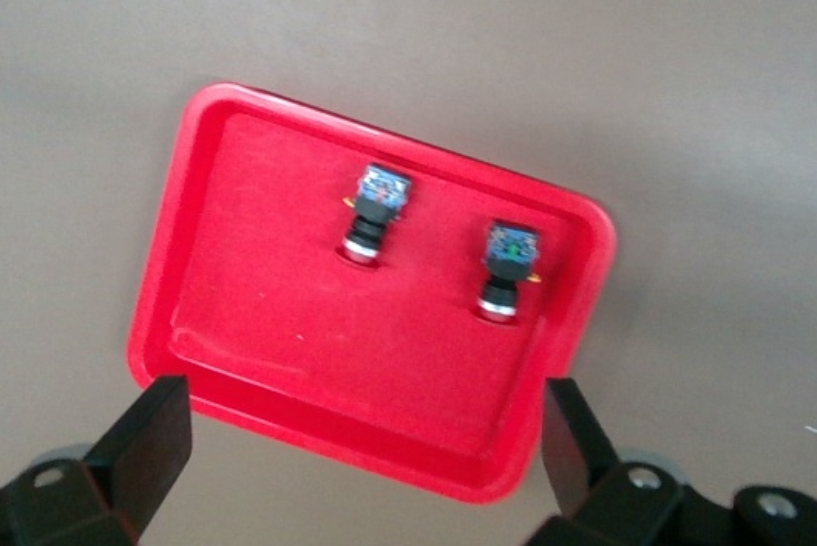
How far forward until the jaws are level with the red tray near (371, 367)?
About 323 mm
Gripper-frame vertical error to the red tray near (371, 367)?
Down: 115 mm
